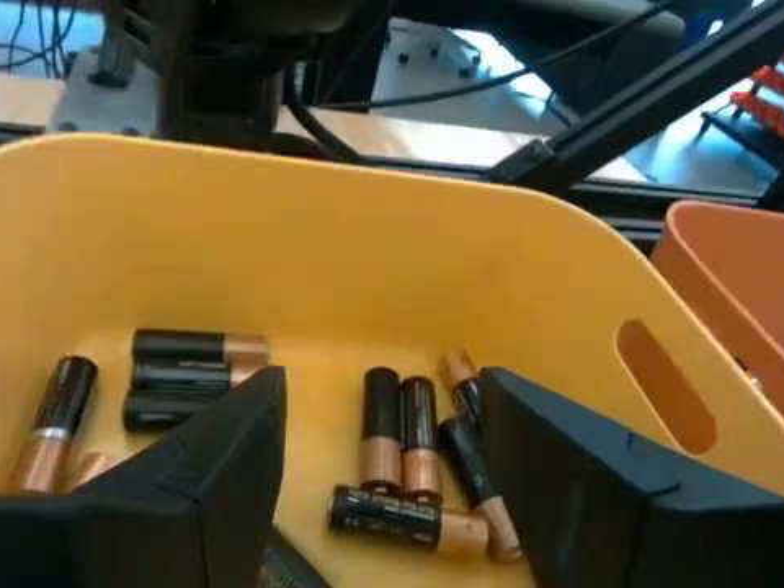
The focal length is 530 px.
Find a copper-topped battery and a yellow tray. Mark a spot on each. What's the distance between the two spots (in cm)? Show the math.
Copper-topped battery: pixel (422, 471), depth ≈ 17.3 cm
Yellow tray: pixel (89, 237), depth ≈ 17.0 cm
Offset in the image plane ≈ 13.2 cm
Depth offset = 17.3 - 17.0 = 0.3 cm
Distance = √(offset in the image plane² + depth offset²) = √(13.2² + 0.3²) = 13.2 cm
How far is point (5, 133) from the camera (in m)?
0.26
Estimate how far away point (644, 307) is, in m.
0.16
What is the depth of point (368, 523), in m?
0.16
